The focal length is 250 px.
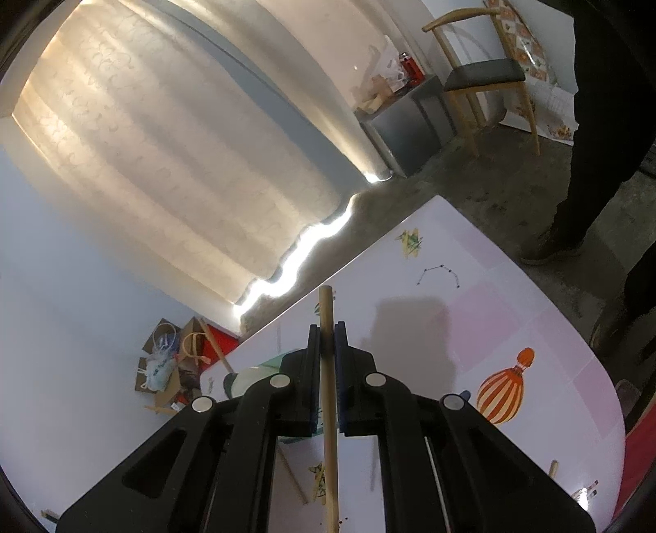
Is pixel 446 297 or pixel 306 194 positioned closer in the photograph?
pixel 446 297

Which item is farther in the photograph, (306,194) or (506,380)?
(306,194)

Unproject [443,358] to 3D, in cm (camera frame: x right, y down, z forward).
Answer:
(13.6, 10.3, 26.0)

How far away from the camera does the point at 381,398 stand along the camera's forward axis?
0.067 meters

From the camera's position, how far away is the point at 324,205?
1439 mm

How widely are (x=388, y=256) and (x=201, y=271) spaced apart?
1.309 metres

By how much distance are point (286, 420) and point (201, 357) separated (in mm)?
1415

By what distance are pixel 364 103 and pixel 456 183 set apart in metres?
0.642

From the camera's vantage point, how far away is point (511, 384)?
190mm

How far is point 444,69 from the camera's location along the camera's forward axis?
93.7cm

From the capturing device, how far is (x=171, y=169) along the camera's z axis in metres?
1.026

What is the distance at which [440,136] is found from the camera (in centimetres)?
117.6

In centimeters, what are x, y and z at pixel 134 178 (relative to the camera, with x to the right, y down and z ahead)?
(-98.0, -46.8, 95.8)

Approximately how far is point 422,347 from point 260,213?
4.015 ft

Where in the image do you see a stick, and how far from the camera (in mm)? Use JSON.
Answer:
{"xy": [328, 394], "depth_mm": 102}

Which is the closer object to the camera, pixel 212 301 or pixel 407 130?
pixel 407 130

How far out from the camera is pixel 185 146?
0.994 meters

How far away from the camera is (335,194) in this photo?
142.3cm
